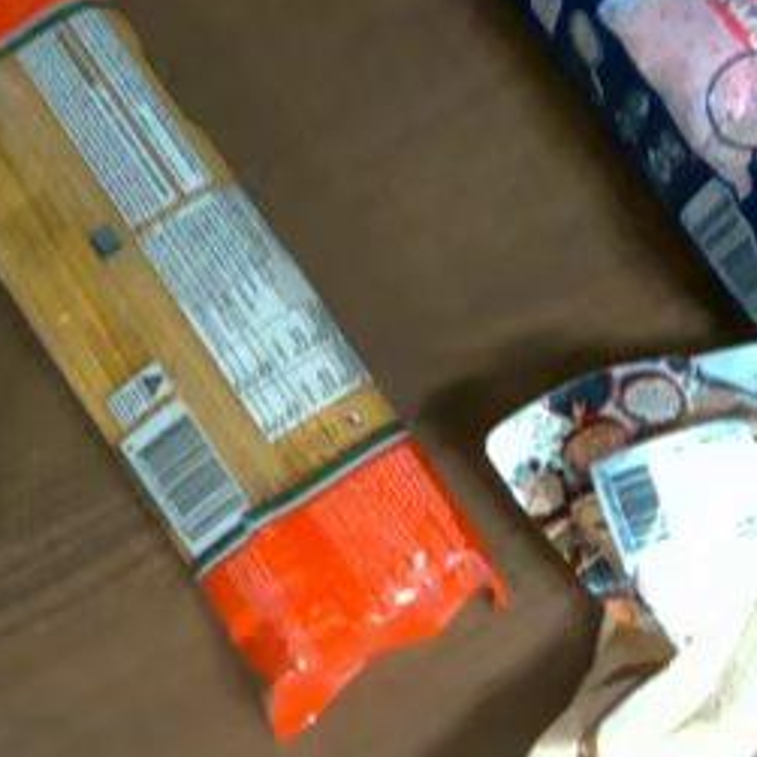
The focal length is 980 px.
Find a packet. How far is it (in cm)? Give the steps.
Position in the image: (185, 330)
Endpoints: (62, 370), (270, 236)
Size in the image = sqrt((270 - 62)^2 + (370 - 236)^2) = 247 px
Physical size ≈ 8.2 cm
Depth = focal length * physical size / size in the image = 980 * 8.2 / 247 = 32.5 cm
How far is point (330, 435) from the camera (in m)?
0.305
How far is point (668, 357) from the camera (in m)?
0.304
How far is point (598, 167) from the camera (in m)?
0.341
